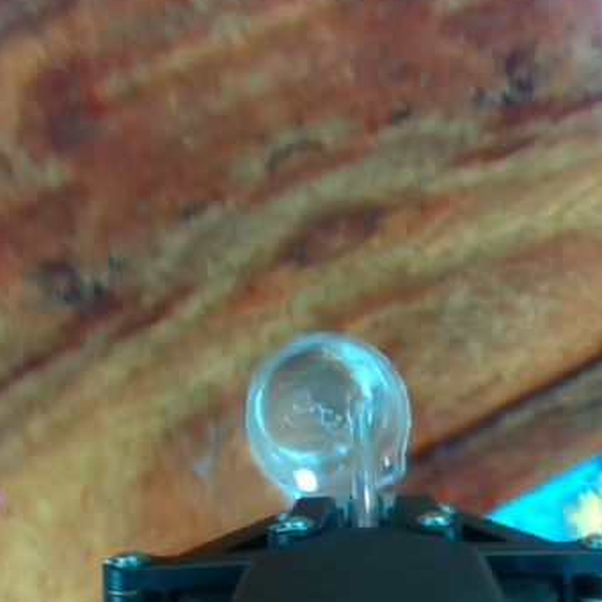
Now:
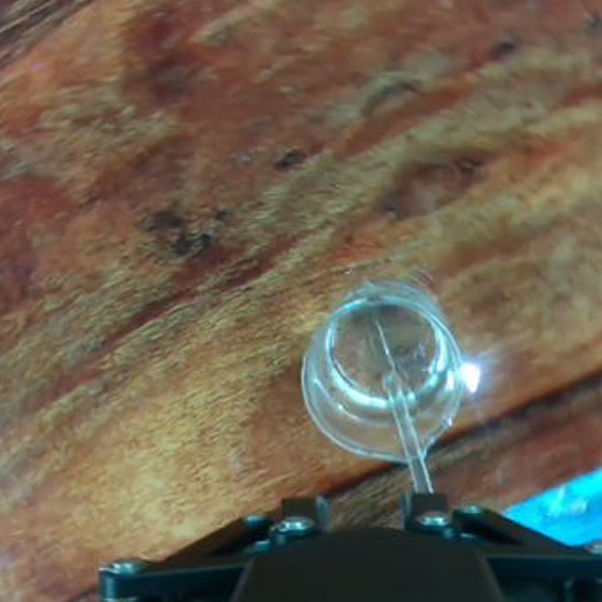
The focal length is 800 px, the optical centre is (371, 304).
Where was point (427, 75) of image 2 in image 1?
[328, 136]
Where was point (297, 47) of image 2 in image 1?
[203, 105]
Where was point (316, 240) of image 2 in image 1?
[217, 288]
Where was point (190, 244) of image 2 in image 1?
[81, 293]
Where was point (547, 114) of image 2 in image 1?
[439, 174]
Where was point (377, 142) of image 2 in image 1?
[280, 195]
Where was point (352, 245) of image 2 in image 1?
[253, 293]
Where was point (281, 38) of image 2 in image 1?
[187, 95]
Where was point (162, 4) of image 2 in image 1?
[66, 58]
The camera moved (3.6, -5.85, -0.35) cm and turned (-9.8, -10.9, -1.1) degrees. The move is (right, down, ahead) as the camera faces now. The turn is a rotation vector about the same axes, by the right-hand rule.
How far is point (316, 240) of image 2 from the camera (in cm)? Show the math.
Same point in image 1: (217, 288)
Lens distortion: small
With the camera's turn undone = (217, 288) rotated by (9.8, 10.9, 1.1) degrees = (372, 149)
Shift in y = 149 - 240 = -91 px
Pixels from centre = 149 - 304 = -155 px
Depth = (focal length * move down - pixels from centre * move ahead) / shift = (800 * (-5.85) - (-155) * (-0.35)) / (-91) = (-4680 - 54.25) / (-91) = -4734.25 / (-91) = 52.0 cm
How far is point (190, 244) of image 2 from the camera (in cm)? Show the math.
Same point in image 1: (81, 293)
Lens distortion: small
With the camera's turn undone = (81, 293) rotated by (9.8, 10.9, 1.1) degrees = (242, 154)
Shift in y = 154 - 244 = -90 px
Pixels from centre = 154 - 304 = -150 px
Depth = (focal length * move down - pixels from centre * move ahead) / shift = (800 * (-5.85) - (-150) * (-0.35)) / (-90) = (-4680 - 52.5) / (-90) = -4732.5 / (-90) = 52.6 cm
